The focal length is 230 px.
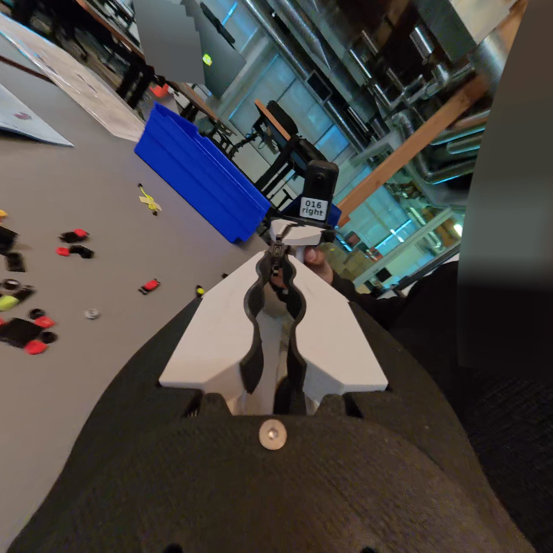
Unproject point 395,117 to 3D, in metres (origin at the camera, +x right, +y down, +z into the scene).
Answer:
(1.798, -2.397, 3.495)

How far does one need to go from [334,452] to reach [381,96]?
16.355 feet

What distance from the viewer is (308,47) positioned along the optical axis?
4369mm

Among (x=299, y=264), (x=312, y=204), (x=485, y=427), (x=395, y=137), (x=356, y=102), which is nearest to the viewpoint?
(x=299, y=264)

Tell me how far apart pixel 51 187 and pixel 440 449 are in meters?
0.363

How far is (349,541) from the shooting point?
0.123 feet

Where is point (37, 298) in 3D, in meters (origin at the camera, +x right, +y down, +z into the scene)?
(-0.172, 0.016, 0.167)

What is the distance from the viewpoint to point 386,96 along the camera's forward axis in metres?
3.817

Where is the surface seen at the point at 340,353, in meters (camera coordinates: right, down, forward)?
(0.020, 0.024, 0.072)

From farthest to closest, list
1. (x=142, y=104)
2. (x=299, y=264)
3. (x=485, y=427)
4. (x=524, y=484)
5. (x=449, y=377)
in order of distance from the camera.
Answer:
(x=142, y=104), (x=449, y=377), (x=485, y=427), (x=524, y=484), (x=299, y=264)

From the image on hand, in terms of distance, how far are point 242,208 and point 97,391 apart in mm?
399

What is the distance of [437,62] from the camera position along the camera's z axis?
226.0 cm

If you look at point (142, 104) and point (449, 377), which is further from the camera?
point (142, 104)

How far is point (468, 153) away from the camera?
283.3cm

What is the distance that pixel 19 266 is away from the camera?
6.69 inches

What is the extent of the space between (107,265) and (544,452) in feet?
1.212

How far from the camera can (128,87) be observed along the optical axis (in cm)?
249.2

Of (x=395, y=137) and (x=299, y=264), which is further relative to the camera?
(x=395, y=137)

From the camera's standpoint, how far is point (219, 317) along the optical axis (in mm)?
86

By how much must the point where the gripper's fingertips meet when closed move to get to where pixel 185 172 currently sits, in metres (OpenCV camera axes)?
(-0.185, -0.195, 0.317)

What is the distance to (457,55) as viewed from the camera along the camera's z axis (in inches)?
79.67

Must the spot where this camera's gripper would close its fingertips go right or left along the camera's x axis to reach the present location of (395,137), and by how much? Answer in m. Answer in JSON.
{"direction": "right", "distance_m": 1.945}

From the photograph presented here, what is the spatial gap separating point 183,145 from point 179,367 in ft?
1.617

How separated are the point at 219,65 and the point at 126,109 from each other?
599.1cm

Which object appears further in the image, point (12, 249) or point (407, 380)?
point (12, 249)

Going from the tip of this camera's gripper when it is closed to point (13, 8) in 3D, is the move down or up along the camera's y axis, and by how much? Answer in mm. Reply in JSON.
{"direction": "up", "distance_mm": 1727}

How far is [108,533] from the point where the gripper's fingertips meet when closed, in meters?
0.131
